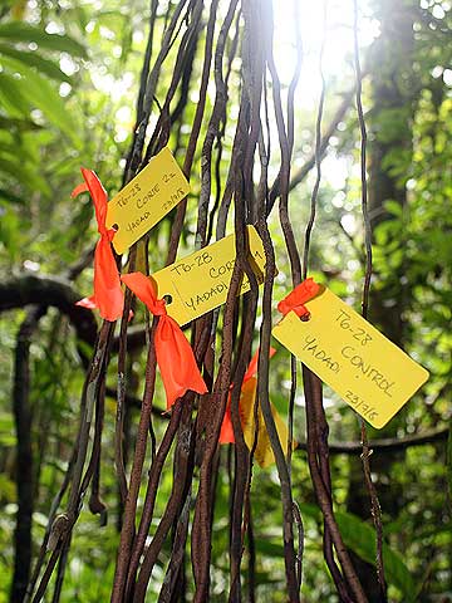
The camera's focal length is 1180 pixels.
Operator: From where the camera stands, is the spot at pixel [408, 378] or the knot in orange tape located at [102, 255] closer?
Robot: The spot at pixel [408, 378]
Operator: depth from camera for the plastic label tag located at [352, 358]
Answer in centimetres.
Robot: 67.7 centimetres
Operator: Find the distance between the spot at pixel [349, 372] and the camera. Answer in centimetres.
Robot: 67.5 centimetres
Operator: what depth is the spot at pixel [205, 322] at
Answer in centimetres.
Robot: 71.1 centimetres
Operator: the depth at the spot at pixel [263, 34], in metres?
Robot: 0.700 metres
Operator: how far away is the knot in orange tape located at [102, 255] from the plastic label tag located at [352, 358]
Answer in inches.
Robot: 7.6 inches
